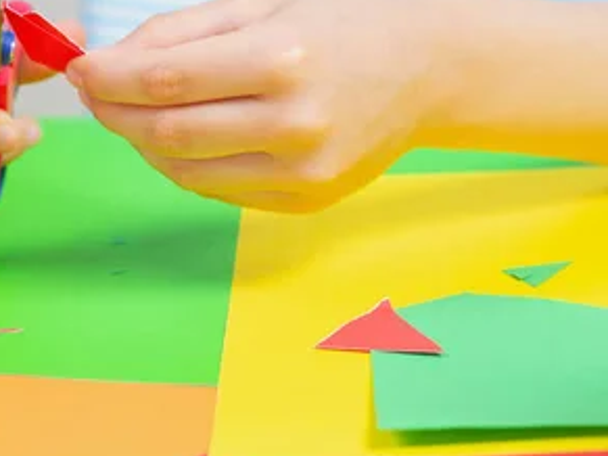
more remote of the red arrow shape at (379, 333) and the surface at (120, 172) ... the surface at (120, 172)
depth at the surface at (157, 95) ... 82.9 cm
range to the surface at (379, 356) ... 78.4 cm
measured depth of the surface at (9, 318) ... 84.4 cm
